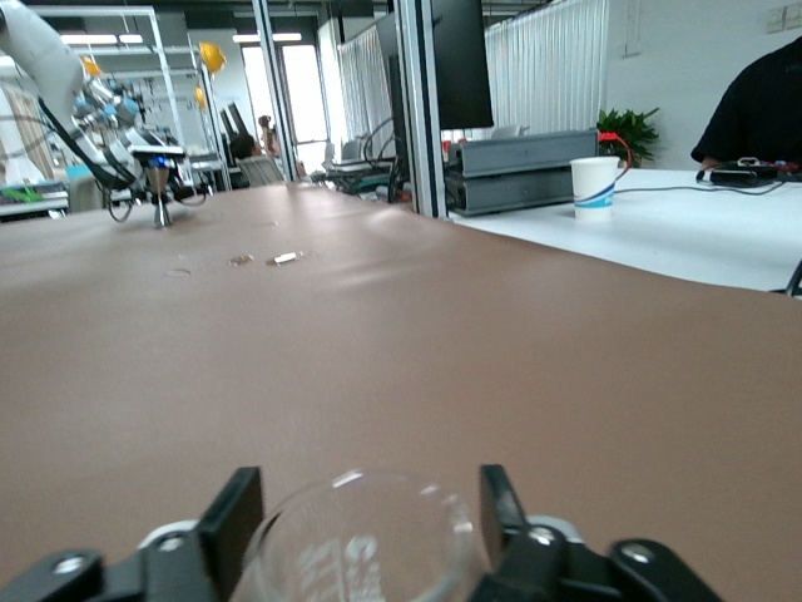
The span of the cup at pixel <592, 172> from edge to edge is 2 inches.
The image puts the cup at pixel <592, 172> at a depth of 27 inches.
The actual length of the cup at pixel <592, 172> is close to 4 inches.
